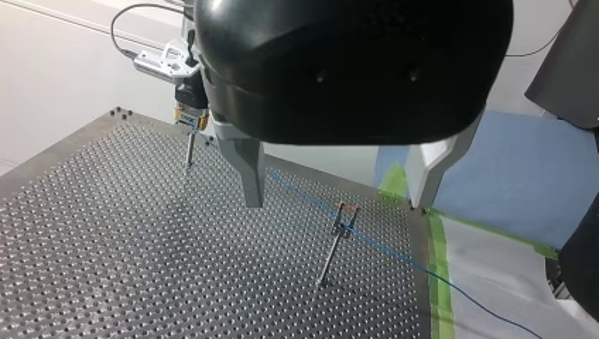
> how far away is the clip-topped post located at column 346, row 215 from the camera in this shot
67.8 cm
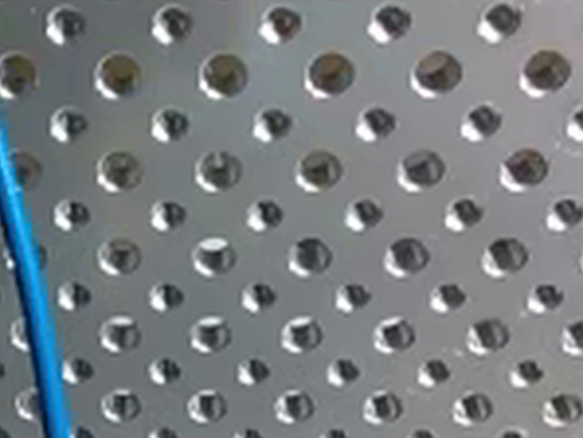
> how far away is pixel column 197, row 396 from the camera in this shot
26.8 cm
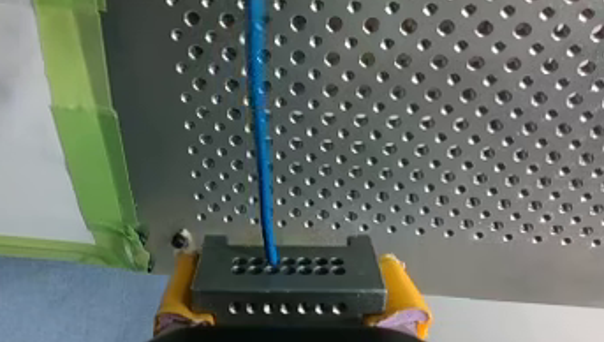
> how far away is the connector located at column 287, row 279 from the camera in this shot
11.2 cm
